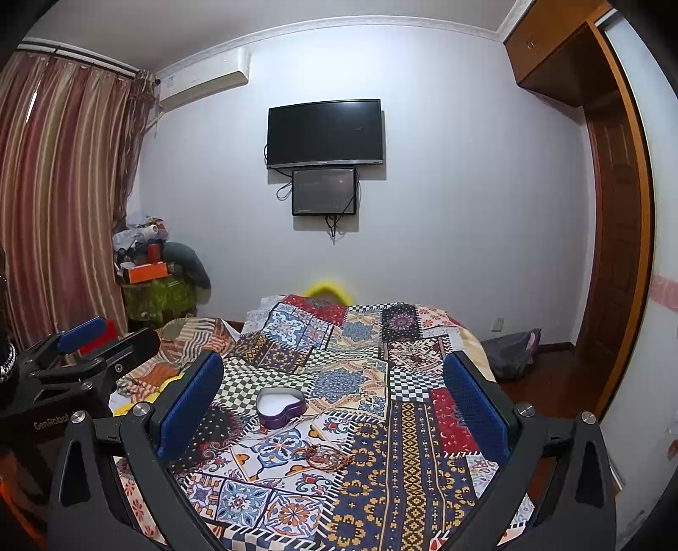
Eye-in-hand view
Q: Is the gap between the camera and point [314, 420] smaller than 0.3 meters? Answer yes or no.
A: no
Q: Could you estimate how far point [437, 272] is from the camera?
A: 1.57 meters
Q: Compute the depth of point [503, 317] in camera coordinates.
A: 1.56 meters
